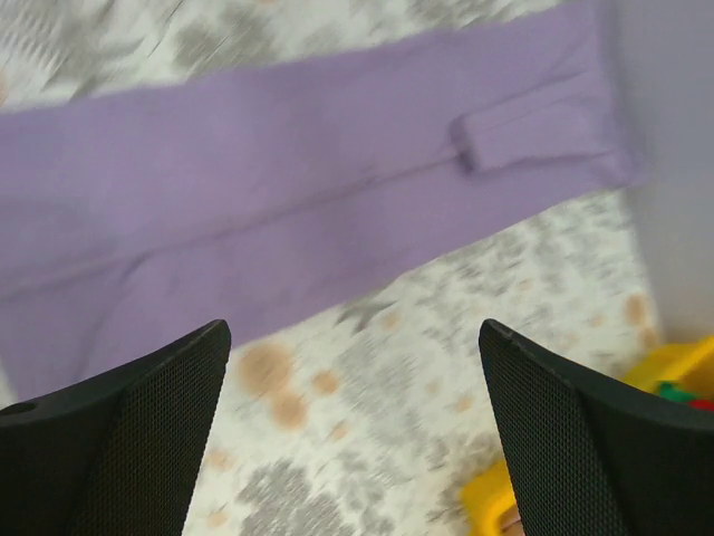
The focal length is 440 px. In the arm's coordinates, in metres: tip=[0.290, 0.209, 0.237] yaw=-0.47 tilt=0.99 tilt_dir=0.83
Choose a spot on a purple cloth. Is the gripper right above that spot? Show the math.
Purple cloth: at (251, 198)
Going straight down, the gripper lands at: (253, 314)
Gap right in the picture ≈ -0.003 m
Gap up in the picture ≈ 0.097 m
Picture right, in the arm's axes = (cos(yaw), sin(yaw)) = (cos(-0.47), sin(-0.47)) = (0.892, -0.453)
Picture up, in the arm's axes = (-sin(yaw), cos(yaw)) = (0.453, 0.892)
Move = gap right × picture right + gap up × picture up = -0.003 × (0.892, -0.453) + 0.097 × (0.453, 0.892) = (0.041, 0.088) m
Target = tip + move = (0.290, 0.209) + (0.041, 0.088) = (0.331, 0.297) m
Length of the move = √(0.041² + 0.088²) = 0.097 m
Lined up (within 0.02 m)? 0.097 ≥ 0.02, so no
